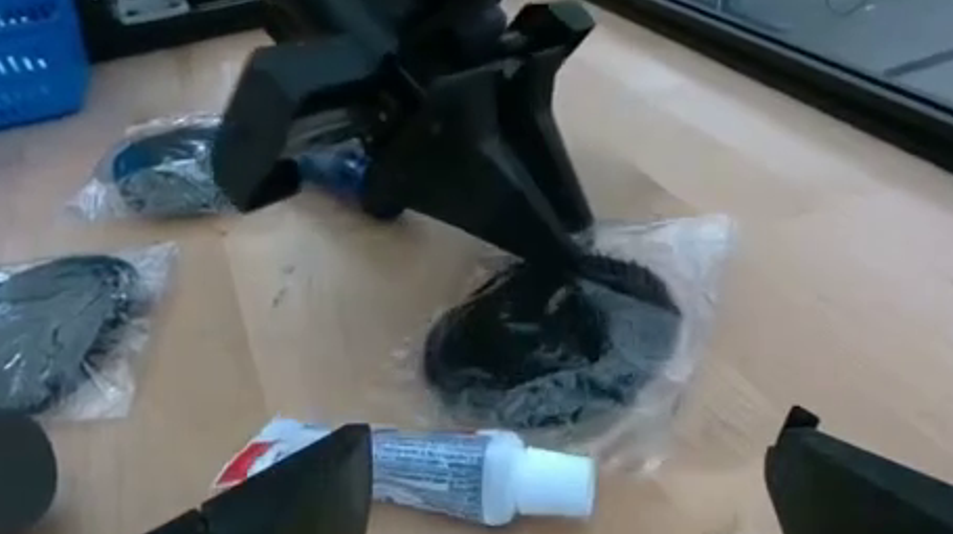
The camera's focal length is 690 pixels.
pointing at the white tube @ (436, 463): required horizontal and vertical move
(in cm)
left by 2.7 cm, down by 3.8 cm
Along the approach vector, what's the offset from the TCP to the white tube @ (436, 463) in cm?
6.0 cm
